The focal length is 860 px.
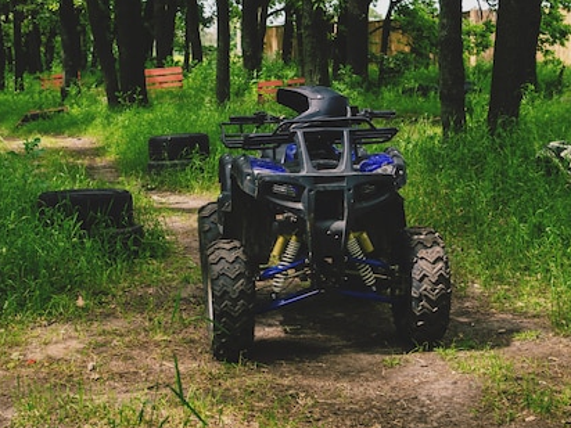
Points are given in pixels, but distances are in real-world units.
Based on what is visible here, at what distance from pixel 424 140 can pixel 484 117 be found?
237cm

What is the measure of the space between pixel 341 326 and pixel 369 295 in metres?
0.71

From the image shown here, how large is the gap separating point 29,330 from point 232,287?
1574 millimetres

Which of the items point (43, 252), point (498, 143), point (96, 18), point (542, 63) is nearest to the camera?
point (43, 252)

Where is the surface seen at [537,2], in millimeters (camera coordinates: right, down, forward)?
(3528, -2982, 12357)

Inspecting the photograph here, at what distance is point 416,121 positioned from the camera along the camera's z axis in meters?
14.2

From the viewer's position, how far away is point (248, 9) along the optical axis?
21.8 meters

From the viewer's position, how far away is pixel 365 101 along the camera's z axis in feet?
54.1

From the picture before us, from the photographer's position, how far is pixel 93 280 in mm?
6427

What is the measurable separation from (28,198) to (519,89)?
5675mm

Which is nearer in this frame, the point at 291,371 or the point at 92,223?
the point at 291,371

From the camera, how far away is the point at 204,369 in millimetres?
4807

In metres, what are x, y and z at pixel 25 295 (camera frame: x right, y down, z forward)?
(-1.81, 0.57, 5.95)

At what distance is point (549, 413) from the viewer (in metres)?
4.25

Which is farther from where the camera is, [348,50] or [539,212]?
[348,50]

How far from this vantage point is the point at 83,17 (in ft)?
116

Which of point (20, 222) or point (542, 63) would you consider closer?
point (20, 222)

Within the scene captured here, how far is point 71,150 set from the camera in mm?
14220

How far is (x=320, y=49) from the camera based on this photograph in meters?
12.0

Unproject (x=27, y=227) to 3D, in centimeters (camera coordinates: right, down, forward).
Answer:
(-206, 11, 679)

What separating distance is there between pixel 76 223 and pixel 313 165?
8.58ft

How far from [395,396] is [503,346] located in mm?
1081

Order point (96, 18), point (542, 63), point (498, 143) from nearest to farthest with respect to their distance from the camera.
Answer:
point (498, 143) → point (96, 18) → point (542, 63)
